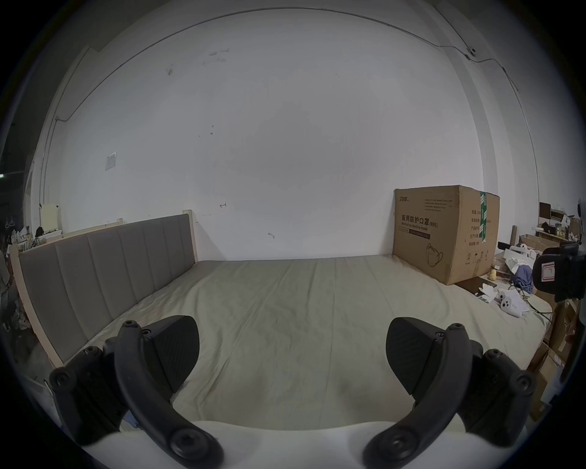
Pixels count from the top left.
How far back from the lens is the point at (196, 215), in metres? 1.146 m
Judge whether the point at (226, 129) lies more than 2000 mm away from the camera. No
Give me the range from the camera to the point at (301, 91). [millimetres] 982 mm
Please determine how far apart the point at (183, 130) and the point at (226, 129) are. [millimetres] 384 mm
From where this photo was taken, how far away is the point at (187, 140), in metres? 1.029 m
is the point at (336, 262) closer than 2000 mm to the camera Yes
